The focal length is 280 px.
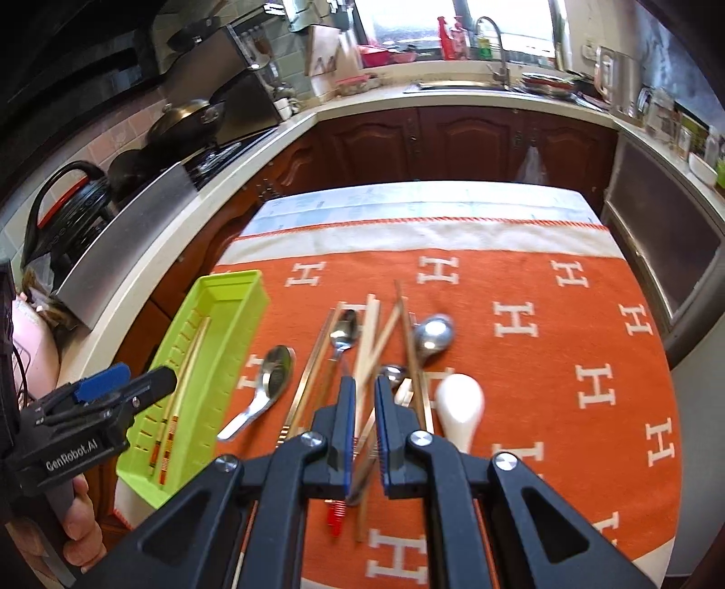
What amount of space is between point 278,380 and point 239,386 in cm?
5.5

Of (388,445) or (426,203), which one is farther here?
(426,203)

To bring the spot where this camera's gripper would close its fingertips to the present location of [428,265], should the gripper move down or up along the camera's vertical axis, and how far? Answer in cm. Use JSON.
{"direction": "up", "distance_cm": 9.4}

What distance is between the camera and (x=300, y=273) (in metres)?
0.373

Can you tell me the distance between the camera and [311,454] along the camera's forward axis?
0.073 meters

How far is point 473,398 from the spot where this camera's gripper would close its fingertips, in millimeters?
125

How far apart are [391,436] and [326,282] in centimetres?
28.6

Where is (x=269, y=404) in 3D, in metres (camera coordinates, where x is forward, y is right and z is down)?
(0.254, -0.093, 0.092)

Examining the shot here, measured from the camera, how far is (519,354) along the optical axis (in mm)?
234

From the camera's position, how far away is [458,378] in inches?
9.02

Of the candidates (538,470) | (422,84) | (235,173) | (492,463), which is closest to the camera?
(492,463)

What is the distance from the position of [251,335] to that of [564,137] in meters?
1.066

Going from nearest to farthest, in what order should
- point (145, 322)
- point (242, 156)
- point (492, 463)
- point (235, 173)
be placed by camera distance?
point (492, 463)
point (145, 322)
point (235, 173)
point (242, 156)

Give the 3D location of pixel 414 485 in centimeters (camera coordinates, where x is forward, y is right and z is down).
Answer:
(6.5, 1.4, 4.8)

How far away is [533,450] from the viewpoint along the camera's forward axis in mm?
178

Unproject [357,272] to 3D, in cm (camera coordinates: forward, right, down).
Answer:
(34.8, -0.7, -5.0)

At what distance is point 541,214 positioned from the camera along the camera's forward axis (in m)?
0.357

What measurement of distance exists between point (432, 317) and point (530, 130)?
86.0 centimetres

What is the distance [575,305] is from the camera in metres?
0.248

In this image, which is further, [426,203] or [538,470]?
[426,203]

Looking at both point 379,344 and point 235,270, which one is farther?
point 235,270

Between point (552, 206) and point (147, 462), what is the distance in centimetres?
70.3

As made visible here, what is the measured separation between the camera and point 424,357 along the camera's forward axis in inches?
9.80

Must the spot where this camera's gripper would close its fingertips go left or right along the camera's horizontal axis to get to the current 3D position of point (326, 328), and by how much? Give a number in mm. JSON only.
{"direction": "left", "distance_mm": 41}

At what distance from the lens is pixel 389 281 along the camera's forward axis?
1.075ft

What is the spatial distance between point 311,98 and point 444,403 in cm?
118.8

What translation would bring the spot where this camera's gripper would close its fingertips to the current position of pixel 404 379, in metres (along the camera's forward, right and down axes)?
(0.112, 0.036, 0.023)
